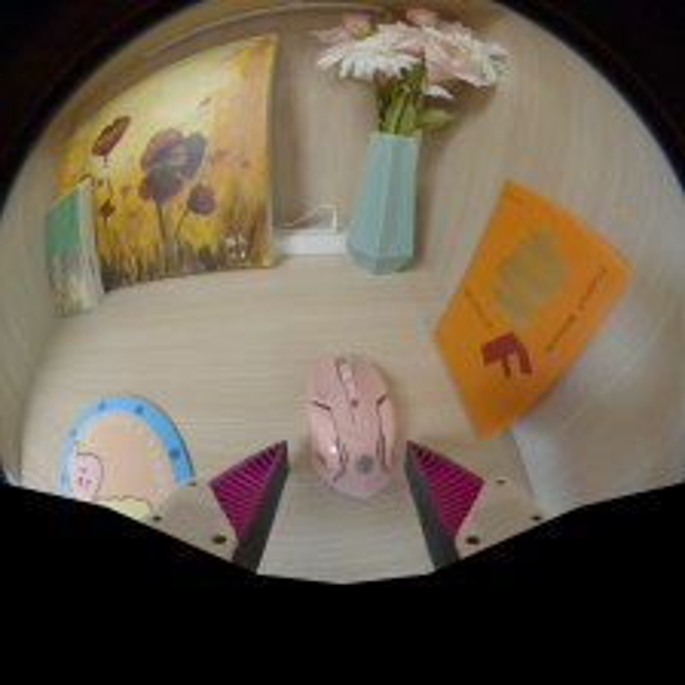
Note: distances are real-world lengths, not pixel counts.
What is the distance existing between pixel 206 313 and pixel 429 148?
1.298 feet

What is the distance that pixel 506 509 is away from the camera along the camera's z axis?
73 mm

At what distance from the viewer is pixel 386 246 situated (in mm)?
321

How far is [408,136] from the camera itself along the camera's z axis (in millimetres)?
234

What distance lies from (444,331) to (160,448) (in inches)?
11.77

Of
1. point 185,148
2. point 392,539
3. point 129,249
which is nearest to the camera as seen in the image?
point 392,539

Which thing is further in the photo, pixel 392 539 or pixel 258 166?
pixel 258 166

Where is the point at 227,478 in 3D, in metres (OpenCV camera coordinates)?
(-0.056, 0.066, 0.108)

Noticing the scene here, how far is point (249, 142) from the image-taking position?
0.25 metres

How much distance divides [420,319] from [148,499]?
348mm

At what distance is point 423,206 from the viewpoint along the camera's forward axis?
1.207 ft

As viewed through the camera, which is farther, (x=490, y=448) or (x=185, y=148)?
(x=185, y=148)

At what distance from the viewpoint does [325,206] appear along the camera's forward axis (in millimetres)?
411

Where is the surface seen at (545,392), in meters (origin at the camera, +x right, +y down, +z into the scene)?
(0.168, 0.043, 0.171)

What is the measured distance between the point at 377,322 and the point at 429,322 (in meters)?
0.07

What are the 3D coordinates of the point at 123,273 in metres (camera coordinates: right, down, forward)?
(-0.369, -0.114, 0.322)

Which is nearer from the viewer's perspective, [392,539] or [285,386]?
[392,539]

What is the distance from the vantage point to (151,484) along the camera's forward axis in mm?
155

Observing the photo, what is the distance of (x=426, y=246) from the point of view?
1.251ft

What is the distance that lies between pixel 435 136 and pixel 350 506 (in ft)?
1.48

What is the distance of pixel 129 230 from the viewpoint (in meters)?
0.28

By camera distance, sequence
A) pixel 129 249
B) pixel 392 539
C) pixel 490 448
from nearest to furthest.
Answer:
1. pixel 392 539
2. pixel 490 448
3. pixel 129 249

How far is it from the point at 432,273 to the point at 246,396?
30.6 centimetres
